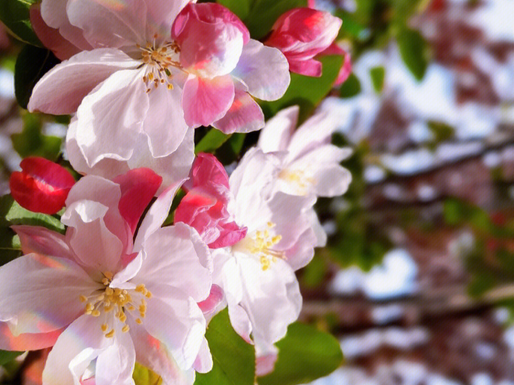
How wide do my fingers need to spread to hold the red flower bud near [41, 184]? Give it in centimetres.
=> 1.0 centimetres.
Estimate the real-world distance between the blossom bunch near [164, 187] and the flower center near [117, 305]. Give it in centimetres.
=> 2.4 centimetres.
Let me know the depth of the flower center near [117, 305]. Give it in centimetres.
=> 15.7 centimetres.
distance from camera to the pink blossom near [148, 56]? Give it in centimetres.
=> 15.9 centimetres.
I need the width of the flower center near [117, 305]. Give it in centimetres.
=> 1.2 centimetres.
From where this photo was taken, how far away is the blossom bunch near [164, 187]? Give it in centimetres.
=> 15.3 centimetres.
